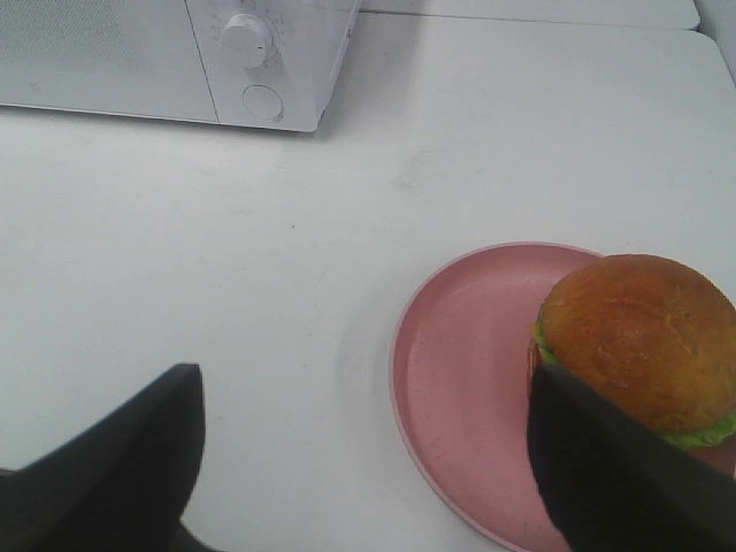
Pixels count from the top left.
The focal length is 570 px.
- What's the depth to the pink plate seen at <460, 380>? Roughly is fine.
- 358 mm
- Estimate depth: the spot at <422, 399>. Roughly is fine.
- 351 mm
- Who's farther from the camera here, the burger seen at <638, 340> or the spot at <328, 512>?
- the spot at <328, 512>
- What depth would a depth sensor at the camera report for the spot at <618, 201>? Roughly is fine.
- 458 mm
